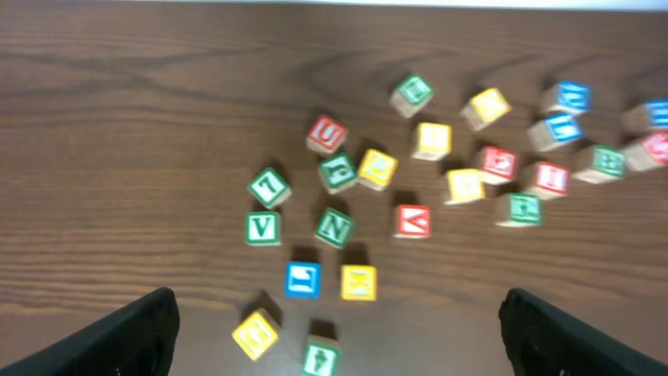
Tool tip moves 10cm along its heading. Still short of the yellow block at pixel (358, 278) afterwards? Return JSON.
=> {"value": true}
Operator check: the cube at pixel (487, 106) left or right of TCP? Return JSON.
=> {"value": "right"}
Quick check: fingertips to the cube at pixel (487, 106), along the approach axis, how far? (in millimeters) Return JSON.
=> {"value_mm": 292}
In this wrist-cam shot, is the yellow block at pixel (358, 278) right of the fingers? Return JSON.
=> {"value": true}
